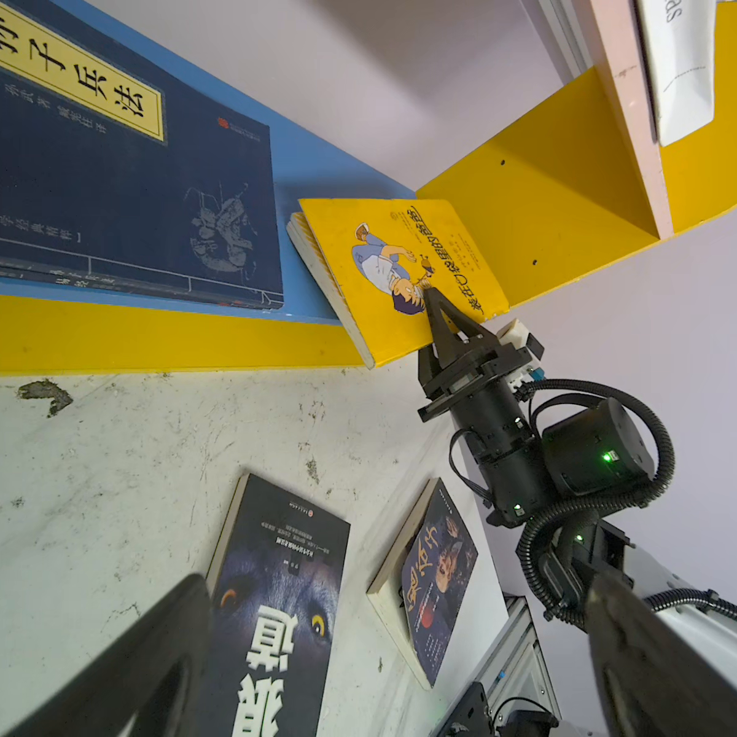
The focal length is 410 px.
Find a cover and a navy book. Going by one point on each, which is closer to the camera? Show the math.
Cover: at (441, 559), depth ~ 59.2 cm
Navy book: at (56, 164), depth ~ 19.9 cm
Depths: 19.9 < 59.2
Answer: navy book
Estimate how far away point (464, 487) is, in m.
0.731
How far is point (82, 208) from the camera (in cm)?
20.5
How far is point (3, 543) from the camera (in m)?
0.271
